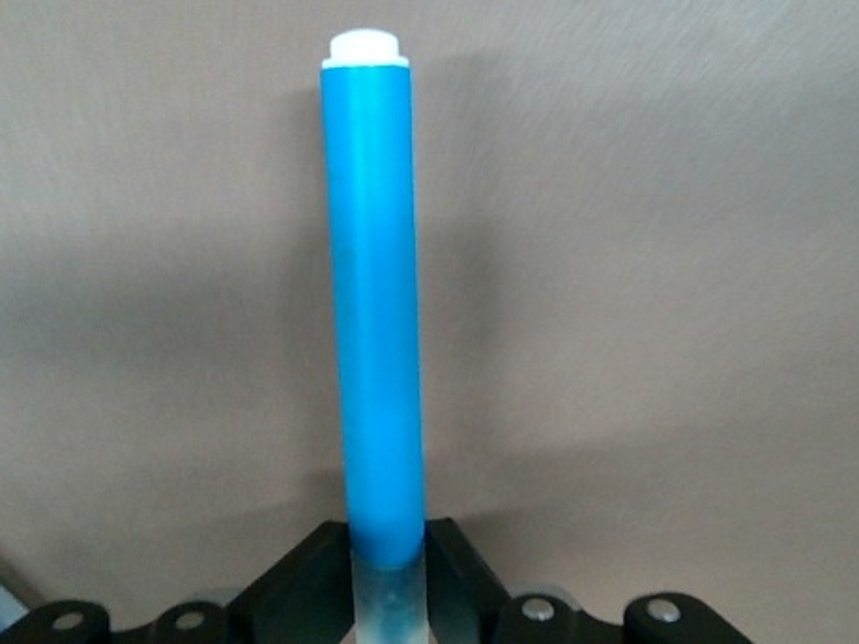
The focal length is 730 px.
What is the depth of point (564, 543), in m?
0.18
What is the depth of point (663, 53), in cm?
15.5
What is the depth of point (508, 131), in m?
0.16
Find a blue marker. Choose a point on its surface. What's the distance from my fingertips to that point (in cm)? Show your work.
Where the fingertips would meet: at (388, 551), depth ~ 16.4 cm
Blue marker: at (367, 77), depth ~ 12.2 cm
Forward = object depth - fingertip depth = 12.2 - 16.4 = -4.2 cm
Right of the fingertips ~ -0.1 cm
Down from the fingertips ~ -9.5 cm
Straight-line distance = sqrt(forward**2 + right**2 + down**2) = sqrt((-4.2)**2 + (-0.1)**2 + (-9.5)**2) = 10.4 cm
